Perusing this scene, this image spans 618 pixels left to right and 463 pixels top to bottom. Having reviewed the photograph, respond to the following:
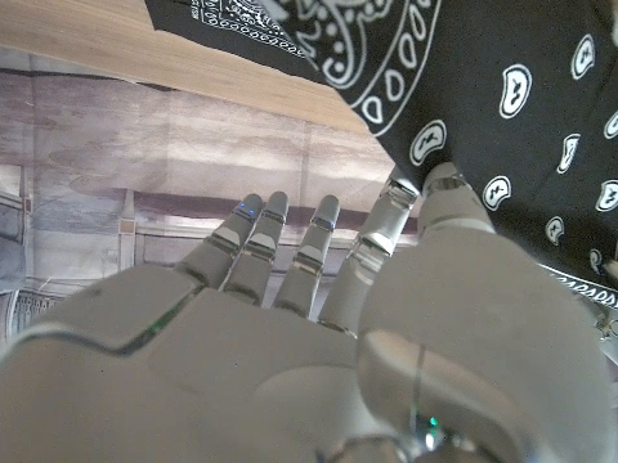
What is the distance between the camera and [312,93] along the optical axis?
0.406 meters

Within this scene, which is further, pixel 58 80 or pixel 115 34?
pixel 58 80

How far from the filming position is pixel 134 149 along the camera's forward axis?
0.494m

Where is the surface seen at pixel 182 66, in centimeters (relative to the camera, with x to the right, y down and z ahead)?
(-17.2, -20.6, 39.1)

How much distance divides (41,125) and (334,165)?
0.510 m

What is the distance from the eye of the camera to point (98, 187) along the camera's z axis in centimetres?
49.4

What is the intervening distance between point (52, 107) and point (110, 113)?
0.326ft

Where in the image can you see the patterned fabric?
[506, 104]

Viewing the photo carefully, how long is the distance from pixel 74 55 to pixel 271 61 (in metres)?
0.326

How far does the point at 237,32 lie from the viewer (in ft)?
0.930

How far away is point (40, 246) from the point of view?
50.0 centimetres

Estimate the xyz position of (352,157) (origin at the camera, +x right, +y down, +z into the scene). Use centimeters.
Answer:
(8.2, -12.9, 55.1)

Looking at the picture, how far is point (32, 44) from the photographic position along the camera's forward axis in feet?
1.352

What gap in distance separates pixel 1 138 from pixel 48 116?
84mm

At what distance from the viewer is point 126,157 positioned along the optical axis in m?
0.494

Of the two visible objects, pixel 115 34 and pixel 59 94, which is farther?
pixel 59 94

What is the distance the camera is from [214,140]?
50.8 centimetres
